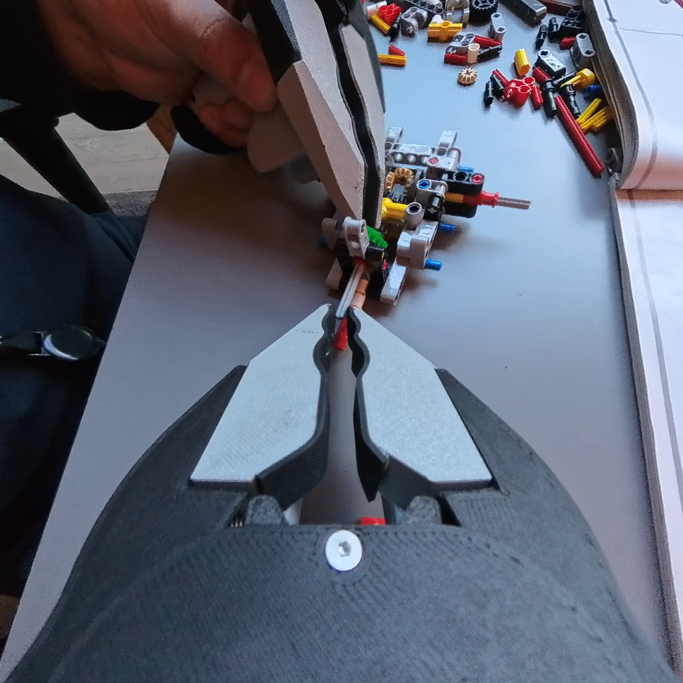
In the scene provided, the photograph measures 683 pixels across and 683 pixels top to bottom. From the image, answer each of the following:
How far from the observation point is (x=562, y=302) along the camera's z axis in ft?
0.511

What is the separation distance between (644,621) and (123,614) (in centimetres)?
17.0

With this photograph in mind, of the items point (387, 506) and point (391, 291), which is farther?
point (391, 291)

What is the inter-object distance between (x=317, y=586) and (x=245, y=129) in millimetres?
219

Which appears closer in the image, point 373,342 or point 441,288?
point 373,342

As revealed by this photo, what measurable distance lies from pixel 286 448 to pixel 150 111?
27.8 cm

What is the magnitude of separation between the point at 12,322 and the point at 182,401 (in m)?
0.133

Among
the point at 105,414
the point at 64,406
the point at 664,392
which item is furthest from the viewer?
the point at 64,406

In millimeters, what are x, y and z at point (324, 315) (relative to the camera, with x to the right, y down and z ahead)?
(-7, -10, 123)

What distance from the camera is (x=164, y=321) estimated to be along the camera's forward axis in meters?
0.188

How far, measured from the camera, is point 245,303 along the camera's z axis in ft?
0.602

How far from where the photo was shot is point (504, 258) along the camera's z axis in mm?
168

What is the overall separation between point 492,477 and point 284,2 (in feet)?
0.561

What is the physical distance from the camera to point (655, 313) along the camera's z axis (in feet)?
0.470

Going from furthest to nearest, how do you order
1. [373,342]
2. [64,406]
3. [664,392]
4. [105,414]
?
[64,406] > [105,414] > [664,392] > [373,342]

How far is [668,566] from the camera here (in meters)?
0.115

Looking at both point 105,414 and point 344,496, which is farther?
point 105,414

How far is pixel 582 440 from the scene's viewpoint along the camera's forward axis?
0.443 ft

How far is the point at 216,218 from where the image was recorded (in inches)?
8.20

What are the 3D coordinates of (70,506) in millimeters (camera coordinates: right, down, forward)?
(-139, 85, 159)

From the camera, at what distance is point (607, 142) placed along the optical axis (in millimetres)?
182

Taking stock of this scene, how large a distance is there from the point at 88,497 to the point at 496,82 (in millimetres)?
346

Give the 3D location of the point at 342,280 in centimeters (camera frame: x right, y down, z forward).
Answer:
(0.1, -3.2, 16.3)
